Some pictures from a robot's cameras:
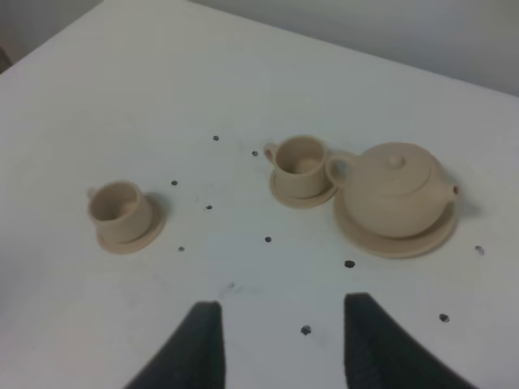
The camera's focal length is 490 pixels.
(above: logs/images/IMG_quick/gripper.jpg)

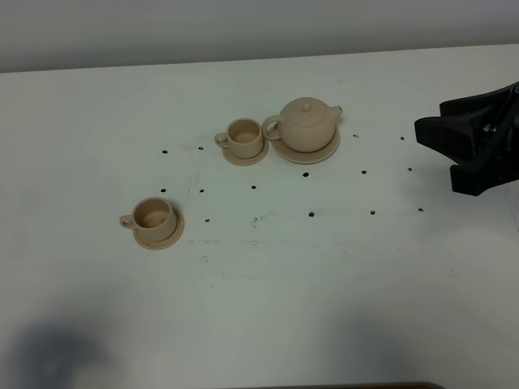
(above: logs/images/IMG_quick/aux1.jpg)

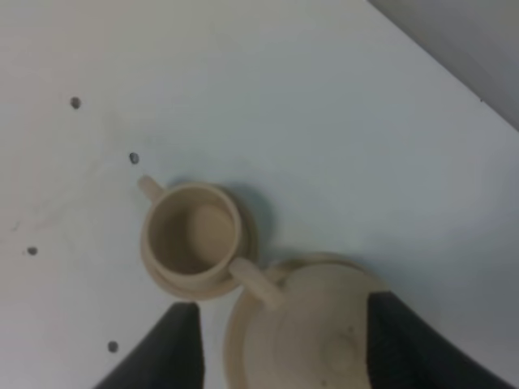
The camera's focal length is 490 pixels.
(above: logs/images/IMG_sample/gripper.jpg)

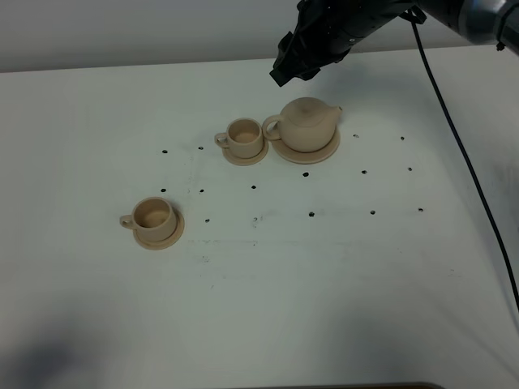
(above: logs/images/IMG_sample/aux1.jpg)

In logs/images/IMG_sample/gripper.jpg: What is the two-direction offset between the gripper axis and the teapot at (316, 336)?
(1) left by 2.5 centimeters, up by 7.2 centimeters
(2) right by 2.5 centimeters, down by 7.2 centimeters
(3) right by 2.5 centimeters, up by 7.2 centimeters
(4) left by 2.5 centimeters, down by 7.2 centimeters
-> 2
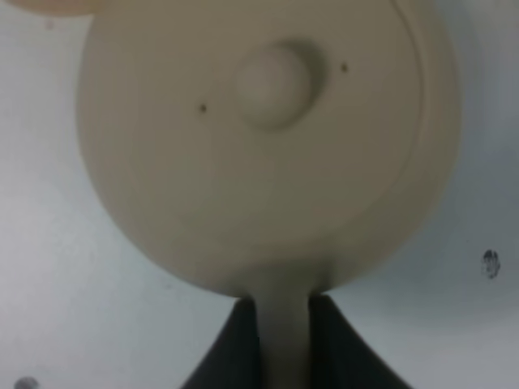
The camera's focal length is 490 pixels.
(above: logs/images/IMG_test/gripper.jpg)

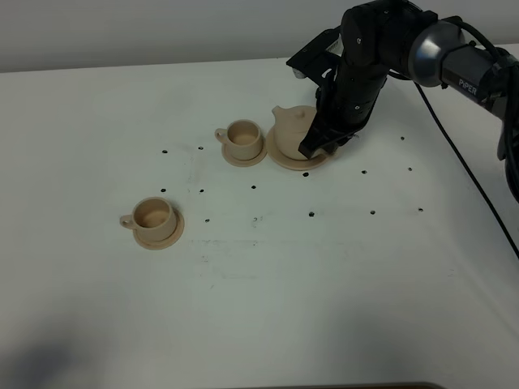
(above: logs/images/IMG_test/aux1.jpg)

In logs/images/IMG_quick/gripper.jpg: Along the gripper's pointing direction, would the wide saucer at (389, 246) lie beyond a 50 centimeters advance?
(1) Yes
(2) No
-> 2
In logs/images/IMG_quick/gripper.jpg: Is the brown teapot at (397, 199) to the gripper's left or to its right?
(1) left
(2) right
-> 2
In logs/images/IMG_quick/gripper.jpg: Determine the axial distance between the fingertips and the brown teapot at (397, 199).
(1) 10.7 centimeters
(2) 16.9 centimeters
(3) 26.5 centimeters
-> 3
